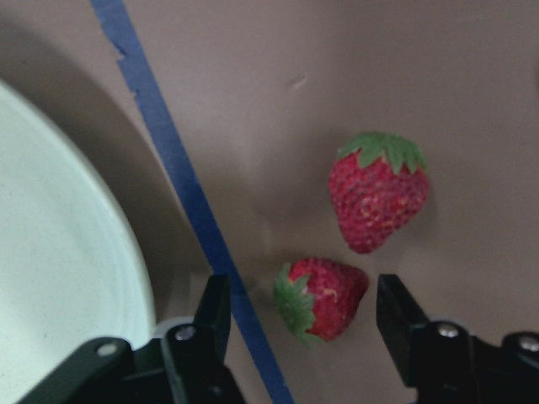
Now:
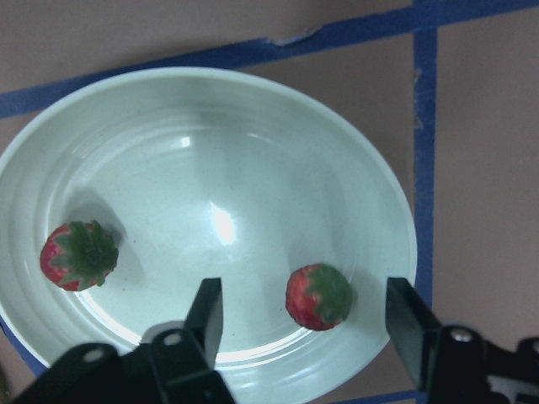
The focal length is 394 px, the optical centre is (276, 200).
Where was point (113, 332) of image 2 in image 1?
out of view
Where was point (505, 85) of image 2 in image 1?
out of view
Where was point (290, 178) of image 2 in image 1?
out of view
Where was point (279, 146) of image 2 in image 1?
out of view
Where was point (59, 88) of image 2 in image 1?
out of view
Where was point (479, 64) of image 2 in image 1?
out of view
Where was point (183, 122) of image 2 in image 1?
out of view
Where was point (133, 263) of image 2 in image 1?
out of view
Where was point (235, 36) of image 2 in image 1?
out of view
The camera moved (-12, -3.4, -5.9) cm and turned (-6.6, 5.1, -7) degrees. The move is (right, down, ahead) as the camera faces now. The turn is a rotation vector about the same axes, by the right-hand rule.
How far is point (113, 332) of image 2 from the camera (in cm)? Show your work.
In image 1: out of view, so can't triangulate
Estimated depth ~ 21.7 cm
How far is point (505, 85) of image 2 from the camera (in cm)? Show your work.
In image 1: out of view, so can't triangulate
Estimated depth ~ 17.0 cm
